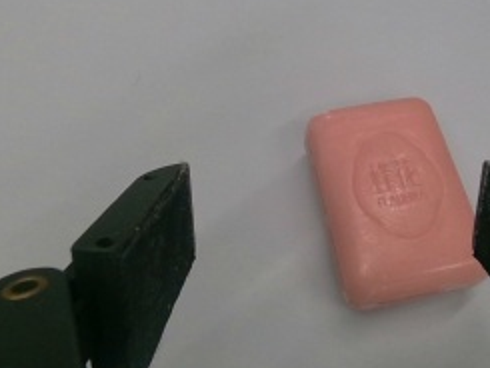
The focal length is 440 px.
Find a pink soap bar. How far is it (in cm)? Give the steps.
Pixel: (391, 189)
Endpoints: (371, 105), (419, 295)
Size in the image = √((419 - 371)² + (295 - 105)²) = 196 px
Physical size ≈ 7.6 cm
Distance = focal length × physical size / size in the image = 440 × 7.6 / 196 = 17.1 cm
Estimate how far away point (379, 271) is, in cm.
15.0
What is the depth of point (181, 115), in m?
0.21
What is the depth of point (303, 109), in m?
0.21
